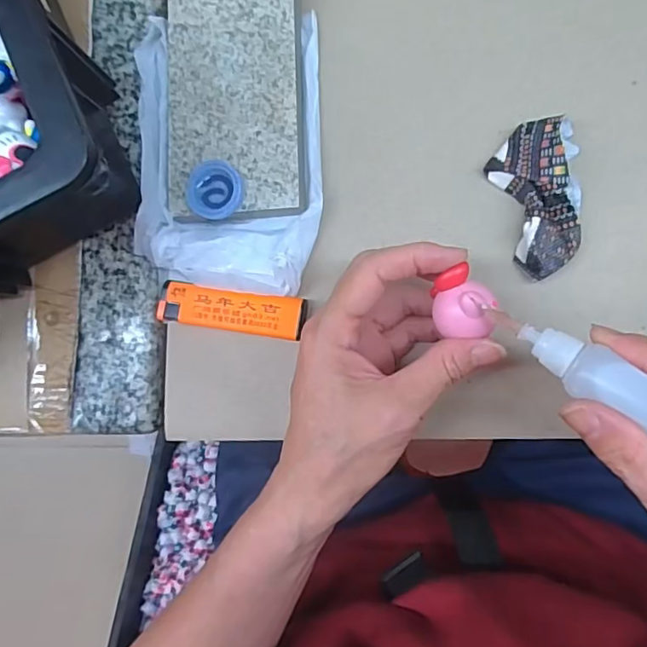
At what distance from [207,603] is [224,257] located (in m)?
0.173

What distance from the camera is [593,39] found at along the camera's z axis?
283 mm

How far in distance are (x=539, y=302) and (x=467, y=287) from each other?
0.065m

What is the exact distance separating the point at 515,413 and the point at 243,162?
194 millimetres

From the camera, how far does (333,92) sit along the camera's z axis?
1.013 feet

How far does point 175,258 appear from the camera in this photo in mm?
307

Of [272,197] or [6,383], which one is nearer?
[272,197]

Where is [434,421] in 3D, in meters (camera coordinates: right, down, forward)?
(0.058, 0.050, 0.287)

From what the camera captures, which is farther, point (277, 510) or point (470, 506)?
point (470, 506)

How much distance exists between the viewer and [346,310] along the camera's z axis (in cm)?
24.0

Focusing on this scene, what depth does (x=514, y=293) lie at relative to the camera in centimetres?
28.9

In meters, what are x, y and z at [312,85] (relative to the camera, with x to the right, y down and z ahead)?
(-0.006, -0.135, 0.308)

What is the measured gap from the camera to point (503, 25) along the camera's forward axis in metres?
0.294

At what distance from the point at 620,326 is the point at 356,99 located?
0.188 metres

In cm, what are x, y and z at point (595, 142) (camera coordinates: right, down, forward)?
(14.4, -9.6, 28.2)

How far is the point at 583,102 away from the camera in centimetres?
28.3

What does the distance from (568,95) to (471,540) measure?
25.8cm

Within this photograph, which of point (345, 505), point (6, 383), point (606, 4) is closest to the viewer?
point (345, 505)

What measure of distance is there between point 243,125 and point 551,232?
17.3cm

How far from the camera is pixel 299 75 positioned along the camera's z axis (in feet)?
0.992

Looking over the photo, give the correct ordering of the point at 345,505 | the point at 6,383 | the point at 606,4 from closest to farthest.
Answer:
1. the point at 345,505
2. the point at 606,4
3. the point at 6,383

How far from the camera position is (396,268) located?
240 mm

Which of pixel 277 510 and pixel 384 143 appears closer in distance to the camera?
pixel 277 510
